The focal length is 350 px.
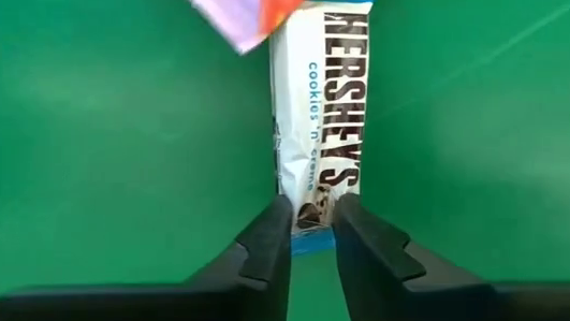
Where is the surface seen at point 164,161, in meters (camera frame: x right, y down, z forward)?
(-0.045, 0.000, 0.131)

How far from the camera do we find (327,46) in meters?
0.097

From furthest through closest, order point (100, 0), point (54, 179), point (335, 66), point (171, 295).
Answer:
point (54, 179) → point (100, 0) → point (335, 66) → point (171, 295)

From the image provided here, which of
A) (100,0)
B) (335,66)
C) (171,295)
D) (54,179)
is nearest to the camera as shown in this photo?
(171,295)

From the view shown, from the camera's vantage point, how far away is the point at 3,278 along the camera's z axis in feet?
0.523

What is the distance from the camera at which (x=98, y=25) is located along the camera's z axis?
0.406 feet

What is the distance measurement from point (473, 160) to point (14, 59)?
17.2cm

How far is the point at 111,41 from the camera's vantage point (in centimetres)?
12.4

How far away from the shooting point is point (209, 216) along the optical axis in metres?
0.132

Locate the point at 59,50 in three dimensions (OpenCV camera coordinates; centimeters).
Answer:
(-8.6, -4.2, 12.9)

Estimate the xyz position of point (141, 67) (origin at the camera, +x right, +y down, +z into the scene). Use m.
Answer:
(-0.052, -0.034, 0.124)

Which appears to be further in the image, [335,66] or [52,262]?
[52,262]

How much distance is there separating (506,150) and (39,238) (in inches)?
7.26

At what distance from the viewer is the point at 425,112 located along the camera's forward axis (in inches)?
4.30

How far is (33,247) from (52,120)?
5.9cm

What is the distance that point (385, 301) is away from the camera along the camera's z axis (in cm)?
6.6

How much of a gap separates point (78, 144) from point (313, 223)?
0.099 metres

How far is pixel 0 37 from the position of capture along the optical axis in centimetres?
13.3

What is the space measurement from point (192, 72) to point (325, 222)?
69 mm

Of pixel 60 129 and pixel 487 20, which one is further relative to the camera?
pixel 60 129

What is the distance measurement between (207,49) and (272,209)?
0.063 m

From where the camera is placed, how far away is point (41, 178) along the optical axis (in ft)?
0.471

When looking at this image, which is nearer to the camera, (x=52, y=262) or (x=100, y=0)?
(x=100, y=0)
